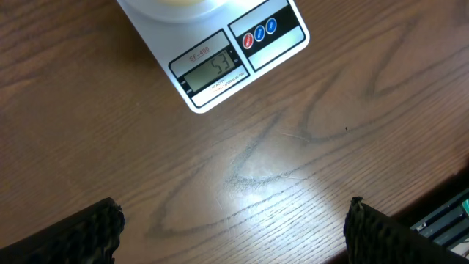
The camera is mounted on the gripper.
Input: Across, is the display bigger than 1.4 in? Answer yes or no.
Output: no
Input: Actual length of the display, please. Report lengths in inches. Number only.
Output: 2.0
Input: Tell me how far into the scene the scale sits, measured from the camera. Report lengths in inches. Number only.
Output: 9.5
